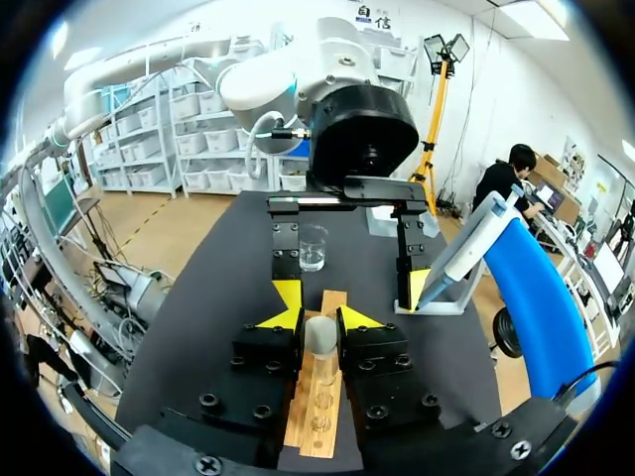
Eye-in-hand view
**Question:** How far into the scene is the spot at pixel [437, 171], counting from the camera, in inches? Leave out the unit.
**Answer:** 85.1

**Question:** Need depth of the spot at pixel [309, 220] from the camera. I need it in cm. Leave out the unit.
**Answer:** 60.1

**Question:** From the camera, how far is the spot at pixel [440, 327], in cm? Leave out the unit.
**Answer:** 33.6

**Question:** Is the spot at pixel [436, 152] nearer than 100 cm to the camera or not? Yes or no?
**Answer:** no

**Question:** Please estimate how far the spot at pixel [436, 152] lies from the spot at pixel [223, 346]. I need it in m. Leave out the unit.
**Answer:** 2.532

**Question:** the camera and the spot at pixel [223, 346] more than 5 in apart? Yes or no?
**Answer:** yes

